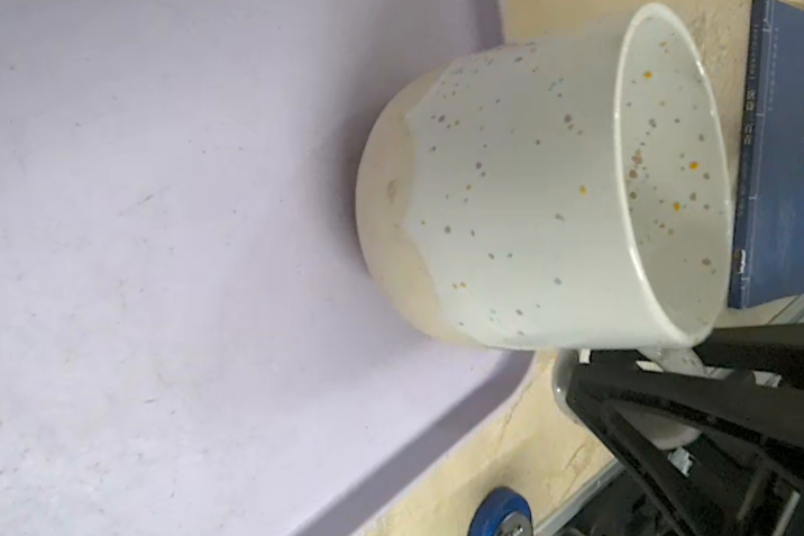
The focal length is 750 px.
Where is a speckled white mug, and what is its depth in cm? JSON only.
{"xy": [546, 200], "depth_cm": 19.0}
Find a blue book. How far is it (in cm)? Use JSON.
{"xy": [793, 163], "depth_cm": 51.3}
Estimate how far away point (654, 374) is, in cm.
22.7
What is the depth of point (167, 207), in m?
0.208
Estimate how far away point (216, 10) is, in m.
0.212
